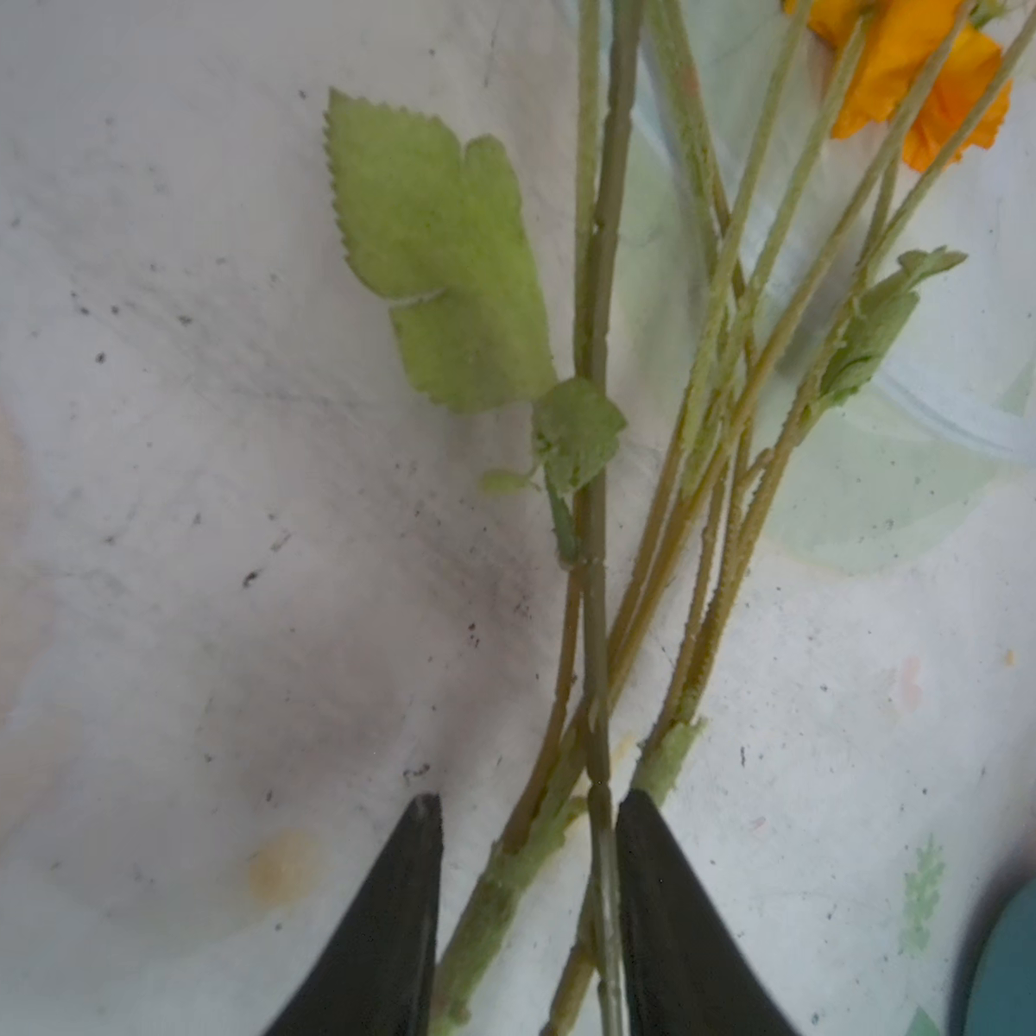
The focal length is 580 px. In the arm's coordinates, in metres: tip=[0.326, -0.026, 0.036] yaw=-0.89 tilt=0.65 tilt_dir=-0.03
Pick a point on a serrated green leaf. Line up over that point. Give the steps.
Serrated green leaf: pixel (429, 221)
Spot straight below the gripper: (470, 771)
Error right in the image ≈ -0.010 m
Error up in the image ≈ 0.098 m
Image right, in the arm's axes = (cos(yaw), sin(yaw)) = (cos(-0.89), sin(-0.89)) = (0.629, -0.777)
Image up, in the arm's axes = (-sin(yaw), cos(yaw)) = (0.777, 0.629)
Move = error right × image right + error up × image up = -0.010 × (0.629, -0.777) + 0.098 × (0.777, 0.629) = (0.070, 0.069) m
New position = tip + move = (0.326, -0.026) + (0.070, 0.069) = (0.396, 0.043) m
Length of the move = √(0.070² + 0.069²) = 0.098 m
Lined up already (within 0.02 m)? 0.098 ≥ 0.02, so no
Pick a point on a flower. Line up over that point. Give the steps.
Flower: pixel (970, 70)
Spot straight below the gripper: (470, 771)
Error right in the image ≈ 0.133 m
Error up in the image ≈ 0.158 m
Image right, in the arm's axes = (cos(yaw), sin(yaw)) = (cos(-0.89), sin(-0.89)) = (0.629, -0.777)
Image up, in the arm's axes = (-sin(yaw), cos(yaw)) = (0.777, 0.629)
Move = error right × image right + error up × image up = 0.133 × (0.629, -0.777) + 0.158 × (0.777, 0.629) = (0.206, -0.004) m
New position = tip + move = (0.326, -0.026) + (0.206, -0.004) = (0.532, -0.030) m
Length of the move = √(0.206² + (-0.004)²) = 0.206 m
Lined up already (within 0.02 m)? 0.206 ≥ 0.02, so no
